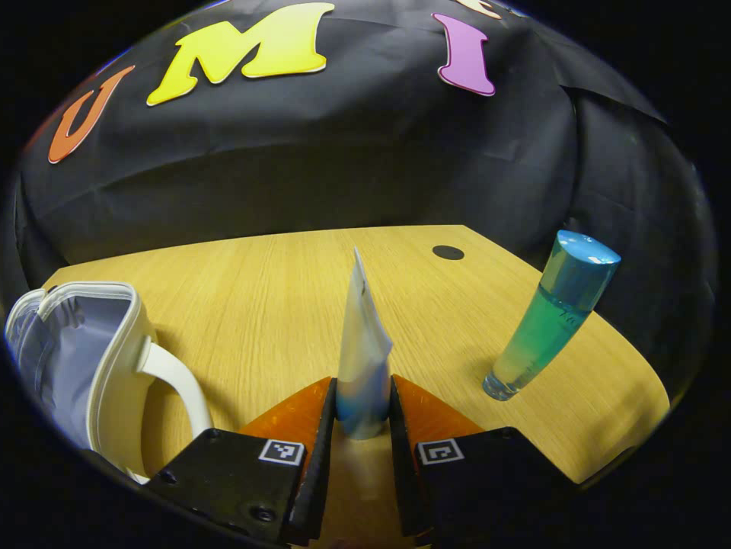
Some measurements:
Ranking the tall teal bottle at (x=547, y=317) and the wooden table at (x=262, y=296) by depth, the farther comes out as the wooden table.
For the spot at pixel (x=513, y=141) versus the spot at pixel (x=528, y=355), closer to the camera is the spot at pixel (x=528, y=355).
The spot at pixel (x=513, y=180) has a depth from the camera of 42.6 cm.
The Euclidean distance from the wooden table at (x=262, y=296) to the spot at pixel (x=320, y=419) measures 18.9 cm.
